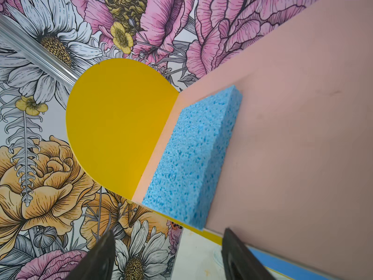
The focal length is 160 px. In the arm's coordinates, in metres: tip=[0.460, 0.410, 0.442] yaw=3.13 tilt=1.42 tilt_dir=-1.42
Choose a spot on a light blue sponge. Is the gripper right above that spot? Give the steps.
Light blue sponge: at (190, 158)
Spot straight below the gripper: (199, 252)
Gap right in the picture ≈ 0.017 m, ignoring height (the point only appears left of the landing spot because of the viewpoint)
Gap up in the picture ≈ 0.061 m
Picture right, in the arm's axes = (cos(yaw), sin(yaw)) = (cos(3.13), sin(3.13)) = (-1.000, 0.012)
Picture up, in the arm's axes = (-sin(yaw), cos(yaw)) = (-0.012, -1.000)
Move = gap right * picture right + gap up * picture up = 0.017 * (-1.000, 0.012) + 0.061 * (-0.012, -1.000) = (-0.018, -0.061) m
Target = tip + move = (0.460, 0.410) + (-0.018, -0.061) = (0.442, 0.349) m
Distance to move = sqrt((-0.018)^2 + (-0.061)^2) = 0.064 m
Lined up (within 0.02 m)? 0.064 >= 0.02, so no
